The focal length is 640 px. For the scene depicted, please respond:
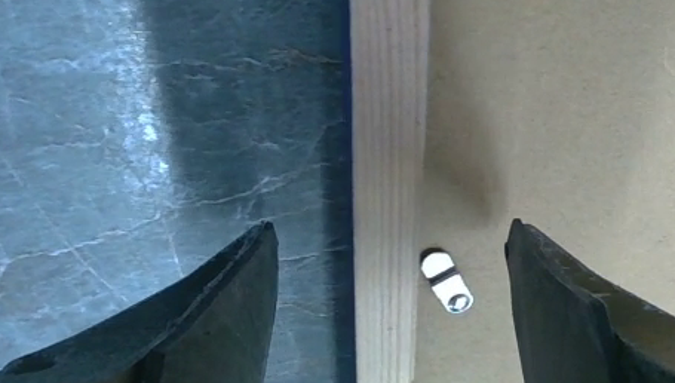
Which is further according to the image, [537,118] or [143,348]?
[537,118]

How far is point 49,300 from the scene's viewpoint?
0.17 metres

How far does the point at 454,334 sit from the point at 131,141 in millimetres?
97

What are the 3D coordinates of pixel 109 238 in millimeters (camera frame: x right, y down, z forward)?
(-53, 11, 158)

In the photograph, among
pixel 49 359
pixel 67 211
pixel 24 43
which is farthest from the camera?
pixel 67 211

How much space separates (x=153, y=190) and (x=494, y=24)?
0.279 feet

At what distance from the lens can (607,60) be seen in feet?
0.45

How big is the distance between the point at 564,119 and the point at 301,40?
0.203 feet

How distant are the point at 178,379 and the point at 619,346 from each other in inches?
2.20

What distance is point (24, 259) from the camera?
0.521 feet

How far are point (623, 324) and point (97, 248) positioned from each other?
121mm

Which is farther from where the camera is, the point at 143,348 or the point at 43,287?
the point at 43,287

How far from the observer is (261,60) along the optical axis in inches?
5.42

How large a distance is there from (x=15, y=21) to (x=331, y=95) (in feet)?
0.21

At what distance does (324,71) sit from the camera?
0.460 ft

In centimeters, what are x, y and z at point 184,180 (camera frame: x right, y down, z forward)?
(-3.5, -0.3, 15.2)

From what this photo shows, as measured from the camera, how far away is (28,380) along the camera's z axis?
0.232 ft

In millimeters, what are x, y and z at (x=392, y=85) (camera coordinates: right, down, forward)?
(11, -20, 122)

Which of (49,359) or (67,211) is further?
(67,211)

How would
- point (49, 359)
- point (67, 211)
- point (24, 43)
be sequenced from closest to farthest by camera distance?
point (49, 359) → point (24, 43) → point (67, 211)

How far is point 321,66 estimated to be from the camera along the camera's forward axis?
14.0 cm

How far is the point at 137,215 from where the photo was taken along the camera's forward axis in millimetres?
155

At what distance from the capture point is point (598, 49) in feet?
0.44
